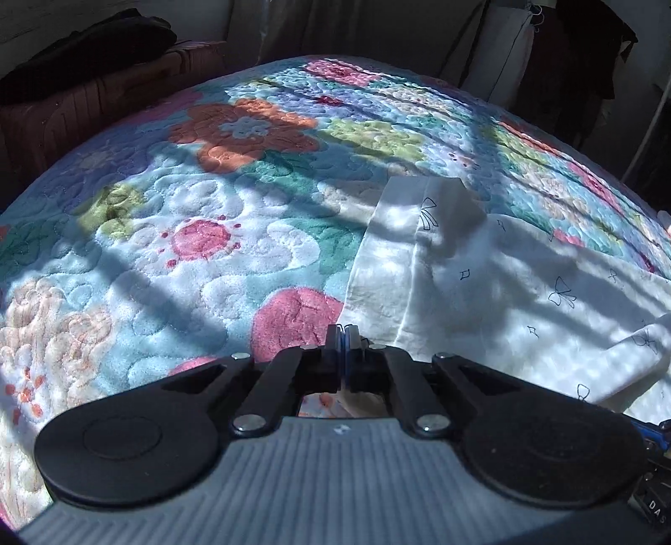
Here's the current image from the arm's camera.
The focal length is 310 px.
| pixel (373, 9) camera distance | 84.6 centimeters |
| the brown bench at (97, 84) camera distance | 26.8 centimeters |
| pixel (387, 17) camera distance | 87.8 centimeters |
| the floral quilt at (201, 235) camera distance | 19.8 centimeters |
| pixel (188, 492) camera distance | 3.7 centimeters |
| pixel (285, 110) camera distance | 36.3 centimeters |
